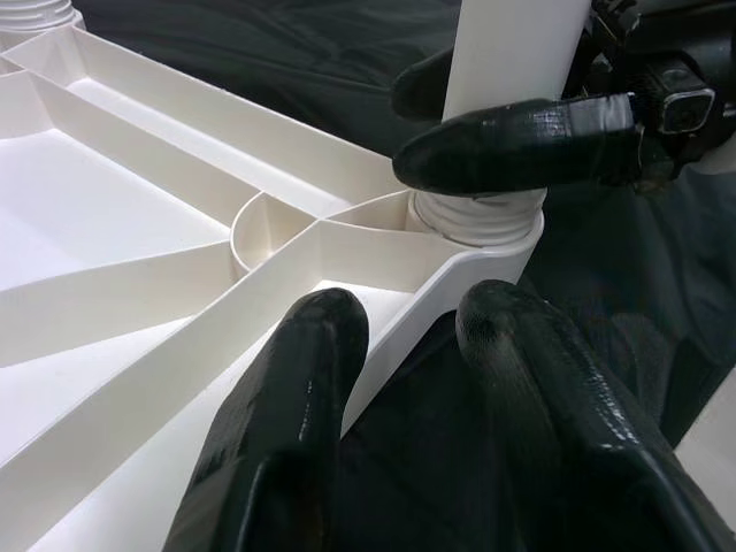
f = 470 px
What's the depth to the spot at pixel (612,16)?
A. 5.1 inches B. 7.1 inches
A
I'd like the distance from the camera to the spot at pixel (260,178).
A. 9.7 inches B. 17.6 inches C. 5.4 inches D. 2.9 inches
A
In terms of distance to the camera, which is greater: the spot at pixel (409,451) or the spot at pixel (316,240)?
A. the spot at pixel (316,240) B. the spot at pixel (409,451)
A
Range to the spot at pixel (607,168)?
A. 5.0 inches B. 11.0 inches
A
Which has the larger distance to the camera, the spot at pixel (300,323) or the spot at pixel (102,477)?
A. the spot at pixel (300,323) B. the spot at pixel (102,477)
B
